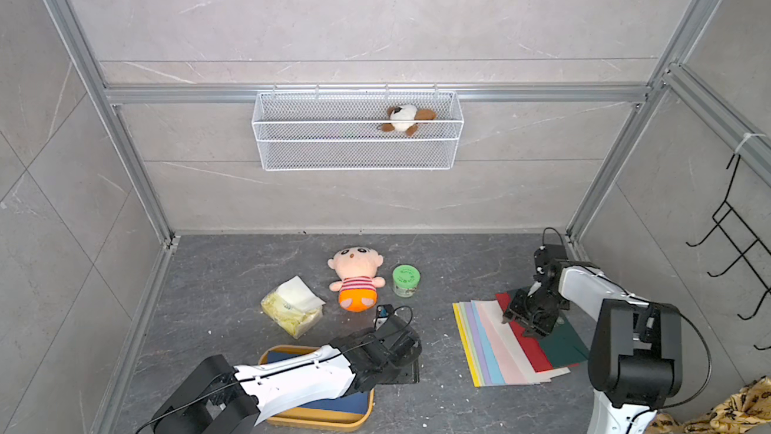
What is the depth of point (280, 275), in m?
1.136
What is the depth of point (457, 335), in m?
1.017
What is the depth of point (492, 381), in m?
0.931
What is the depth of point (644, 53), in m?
0.887
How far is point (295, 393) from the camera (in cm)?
53.4
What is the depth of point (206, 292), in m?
1.100
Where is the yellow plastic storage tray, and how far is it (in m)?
(336, 414), 0.865 m
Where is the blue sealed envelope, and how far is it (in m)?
(357, 402), 0.872 m
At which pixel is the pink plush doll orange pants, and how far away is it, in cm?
(357, 265), 105.0 cm
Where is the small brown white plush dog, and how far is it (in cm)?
(397, 112), 89.3 cm
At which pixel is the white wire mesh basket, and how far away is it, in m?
(387, 130), 0.902 m
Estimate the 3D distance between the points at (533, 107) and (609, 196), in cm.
35.5
